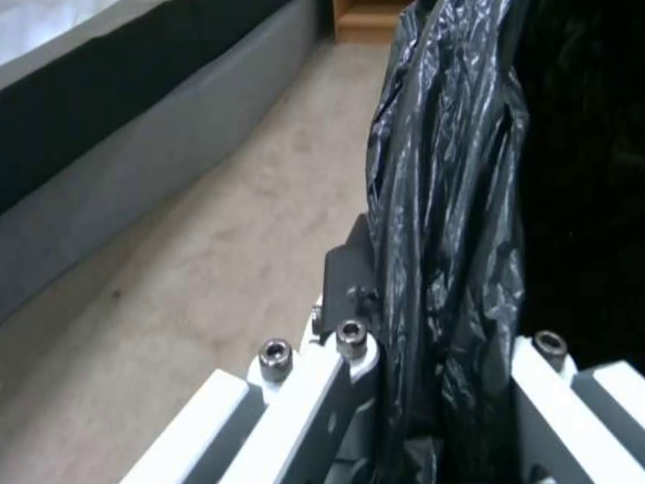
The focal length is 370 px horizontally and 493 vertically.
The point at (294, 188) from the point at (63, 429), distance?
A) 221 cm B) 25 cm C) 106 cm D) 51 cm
D
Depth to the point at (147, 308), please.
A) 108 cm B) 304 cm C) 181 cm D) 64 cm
D
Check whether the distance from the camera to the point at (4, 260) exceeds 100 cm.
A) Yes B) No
B
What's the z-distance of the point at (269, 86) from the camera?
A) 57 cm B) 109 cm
B
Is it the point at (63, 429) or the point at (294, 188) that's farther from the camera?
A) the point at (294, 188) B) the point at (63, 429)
A
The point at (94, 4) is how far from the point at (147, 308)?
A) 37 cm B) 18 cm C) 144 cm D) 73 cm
A
